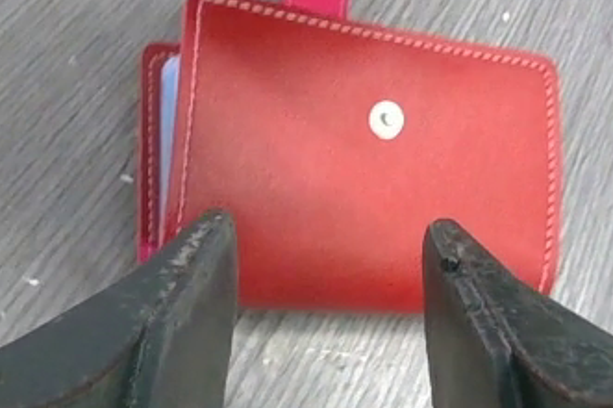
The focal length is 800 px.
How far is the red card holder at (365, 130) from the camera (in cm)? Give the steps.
Real size ≈ 6.9 cm
Opposite edges: (353, 308), (382, 27)
Size in the image = √((382 − 353)² + (308 − 27)²) = 282 px
Depth = focal length × real size ÷ size in the image = 800 × 6.9 ÷ 282 = 19.6 cm
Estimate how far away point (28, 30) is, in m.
0.21
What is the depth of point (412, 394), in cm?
20.6
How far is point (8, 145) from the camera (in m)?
0.20
